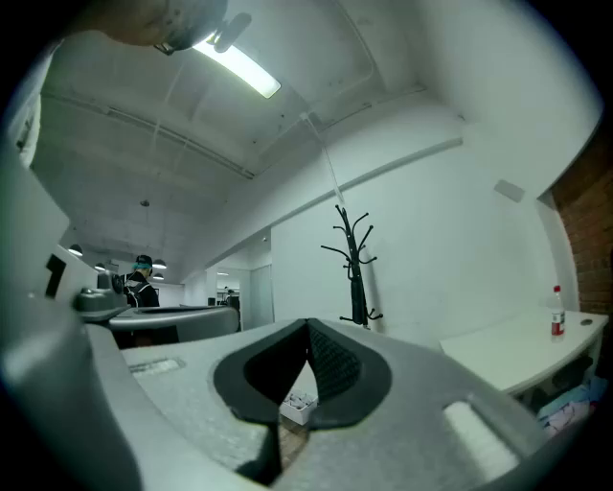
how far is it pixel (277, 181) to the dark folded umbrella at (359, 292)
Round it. ~2.1 metres
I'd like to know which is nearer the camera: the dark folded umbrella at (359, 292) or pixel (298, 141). the dark folded umbrella at (359, 292)
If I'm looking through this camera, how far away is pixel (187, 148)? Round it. ~1.8 metres
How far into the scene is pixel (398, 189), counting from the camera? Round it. ~1.1 metres
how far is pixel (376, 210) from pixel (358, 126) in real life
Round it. ~1.2 metres
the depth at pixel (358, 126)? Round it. ~1.4 metres
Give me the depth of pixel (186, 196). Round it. ~3.0 metres
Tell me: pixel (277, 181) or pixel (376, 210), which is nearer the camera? pixel (376, 210)
